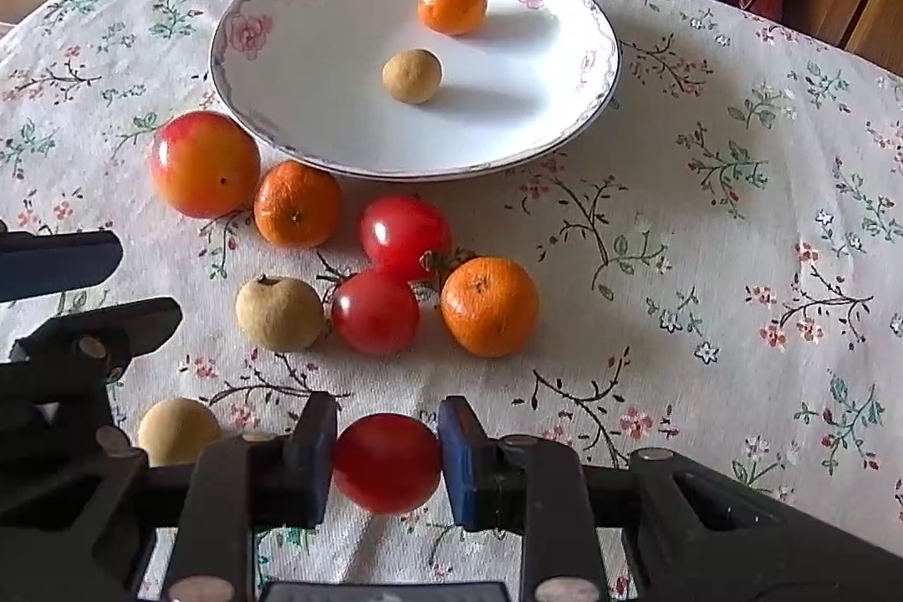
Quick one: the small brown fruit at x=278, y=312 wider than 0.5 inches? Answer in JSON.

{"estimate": true}

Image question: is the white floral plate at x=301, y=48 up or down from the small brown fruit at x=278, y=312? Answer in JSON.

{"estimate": "up"}

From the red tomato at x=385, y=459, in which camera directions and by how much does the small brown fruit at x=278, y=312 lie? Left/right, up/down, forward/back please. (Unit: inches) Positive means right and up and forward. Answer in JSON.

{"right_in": -1.4, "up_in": 1.0, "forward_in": 3.0}

